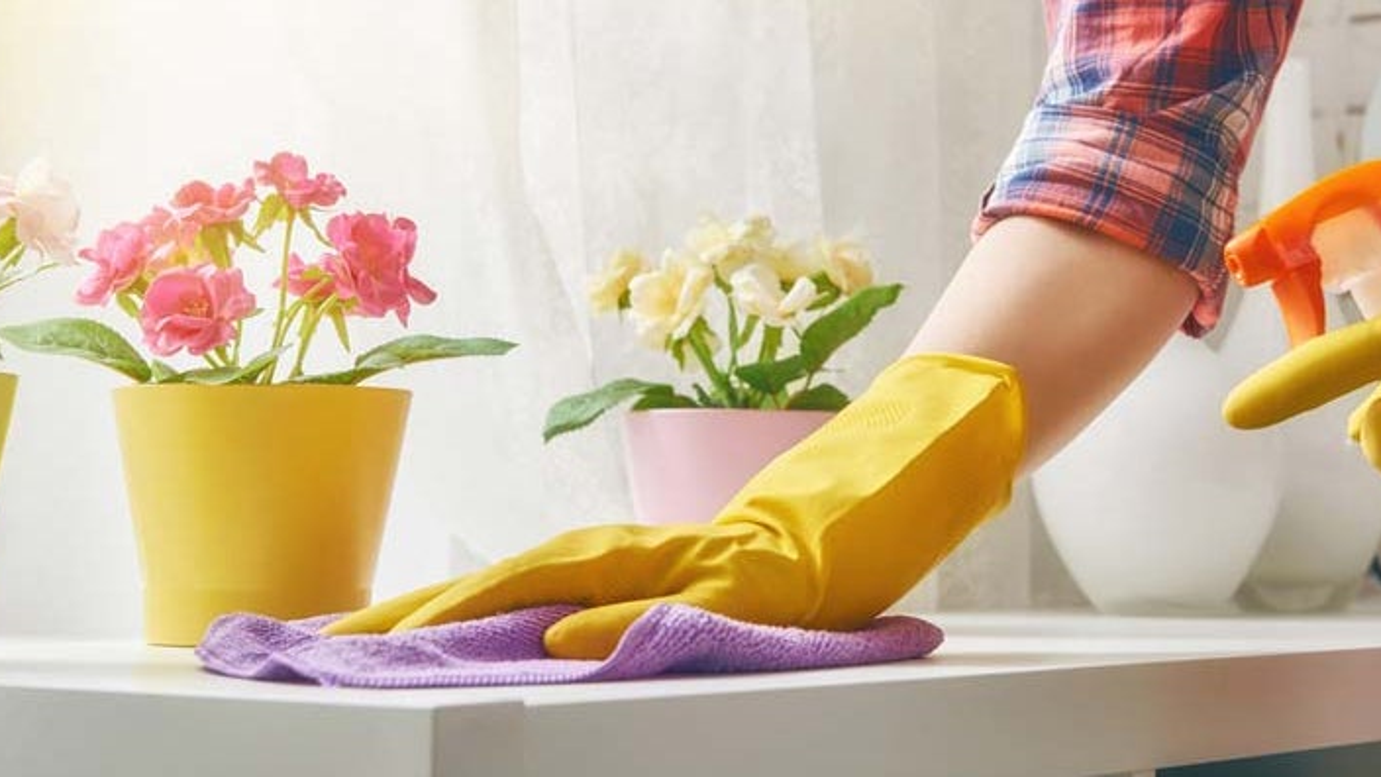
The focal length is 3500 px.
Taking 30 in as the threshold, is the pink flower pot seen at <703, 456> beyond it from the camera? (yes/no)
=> yes
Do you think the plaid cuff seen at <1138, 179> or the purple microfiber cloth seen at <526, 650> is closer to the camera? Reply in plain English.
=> Out of the plaid cuff seen at <1138, 179> and the purple microfiber cloth seen at <526, 650>, closest to the camera is the purple microfiber cloth.
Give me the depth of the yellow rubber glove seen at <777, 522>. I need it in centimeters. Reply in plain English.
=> The yellow rubber glove seen at <777, 522> appears at a camera distance of 127.6 cm.
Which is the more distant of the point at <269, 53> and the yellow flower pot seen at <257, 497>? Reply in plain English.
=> Between the point at <269, 53> and the yellow flower pot seen at <257, 497>, the more distant from the lens is the point at <269, 53>.
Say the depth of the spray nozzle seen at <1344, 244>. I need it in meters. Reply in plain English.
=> Seen from the camera, the spray nozzle seen at <1344, 244> lies at a depth of 1.354 m.
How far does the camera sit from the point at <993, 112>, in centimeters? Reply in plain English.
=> The depth of the point at <993, 112> is 204.7 cm.
